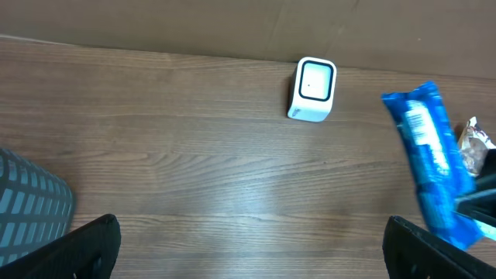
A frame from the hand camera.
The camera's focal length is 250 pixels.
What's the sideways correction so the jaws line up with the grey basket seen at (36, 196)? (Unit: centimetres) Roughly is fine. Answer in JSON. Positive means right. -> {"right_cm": -28}
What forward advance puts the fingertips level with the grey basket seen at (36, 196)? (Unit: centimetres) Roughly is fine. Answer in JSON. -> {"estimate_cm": 19}
